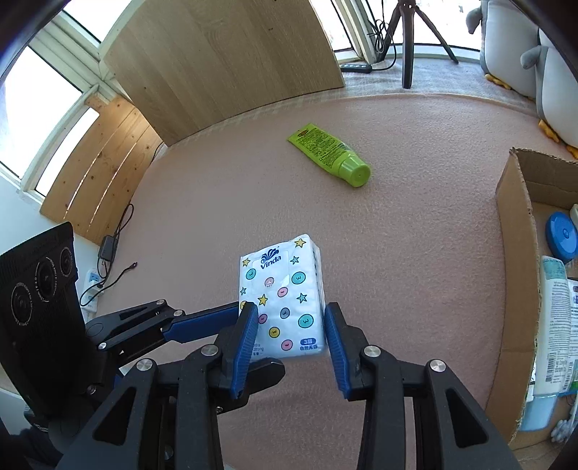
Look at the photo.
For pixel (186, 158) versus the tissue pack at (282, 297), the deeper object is pixel (186, 158).
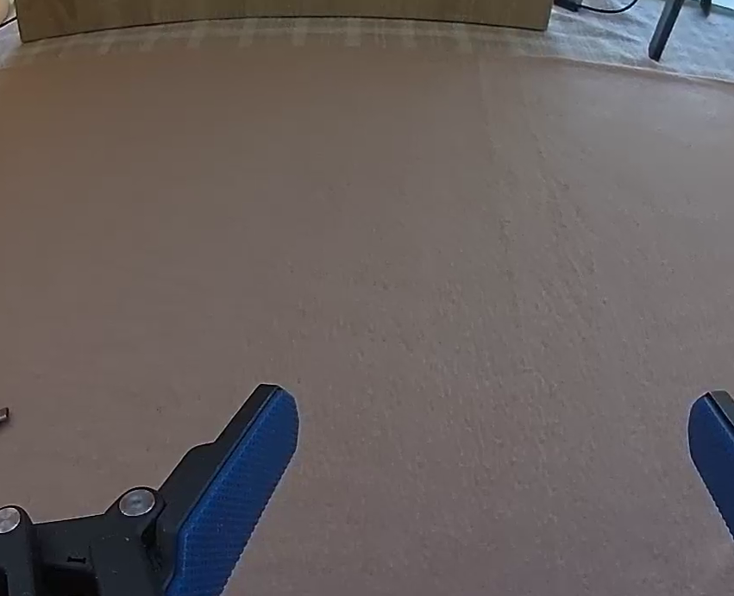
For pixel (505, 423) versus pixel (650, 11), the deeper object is pixel (650, 11).
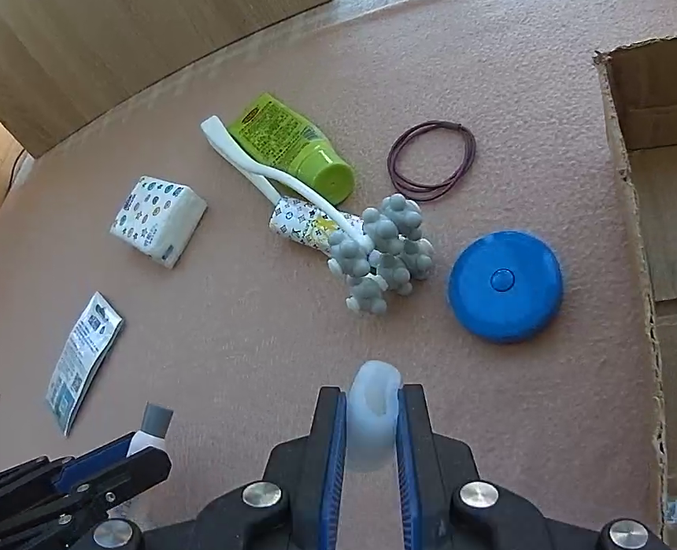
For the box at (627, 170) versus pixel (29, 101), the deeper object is pixel (29, 101).
